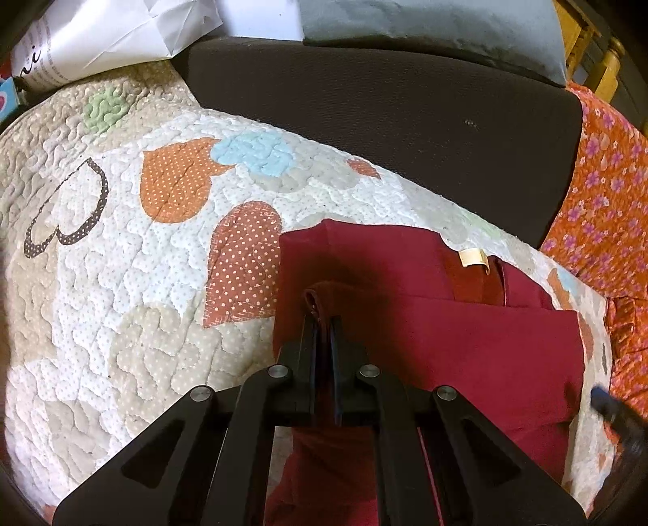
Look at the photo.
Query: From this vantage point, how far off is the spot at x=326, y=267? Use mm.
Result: 159 mm
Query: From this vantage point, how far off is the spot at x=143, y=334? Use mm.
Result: 125 mm
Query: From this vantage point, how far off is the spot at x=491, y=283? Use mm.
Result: 213 mm
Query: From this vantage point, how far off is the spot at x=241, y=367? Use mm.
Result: 138 mm
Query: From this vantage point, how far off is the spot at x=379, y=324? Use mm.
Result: 147 mm
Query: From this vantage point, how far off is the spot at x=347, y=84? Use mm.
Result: 236 mm
